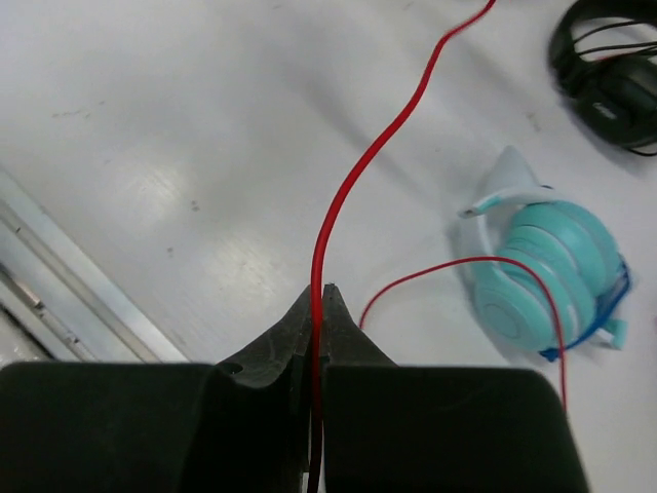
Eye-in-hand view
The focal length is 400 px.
### I'd like the distance from the camera to the point at (86, 355).
11.3 inches

### I'd like the distance from the camera to the point at (600, 42).
17.4 inches

### I'd like the distance from the camera to the point at (533, 131).
15.9 inches

### I'd like the distance from the camera to the point at (629, 204).
15.9 inches

### I'd like the distance from the camera to the point at (140, 50).
13.6 inches

